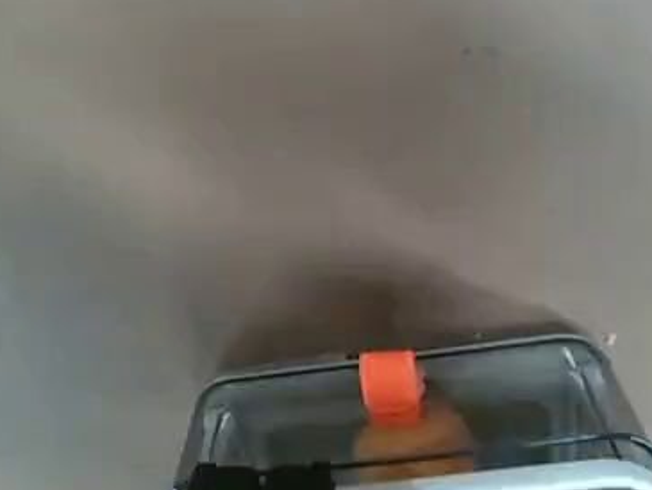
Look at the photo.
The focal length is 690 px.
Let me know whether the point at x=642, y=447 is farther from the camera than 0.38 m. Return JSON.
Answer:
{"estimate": false}
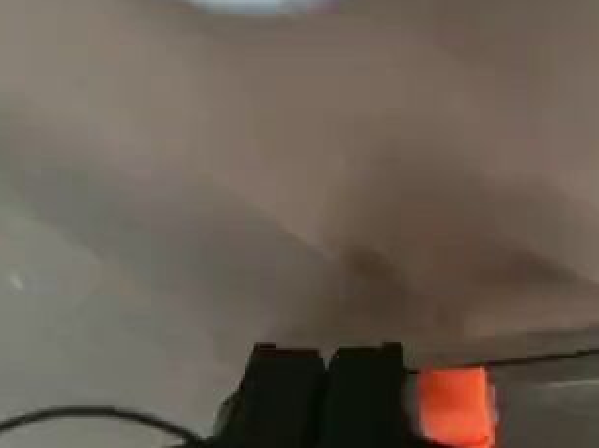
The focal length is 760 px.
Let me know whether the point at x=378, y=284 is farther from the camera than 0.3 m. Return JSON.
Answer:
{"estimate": false}
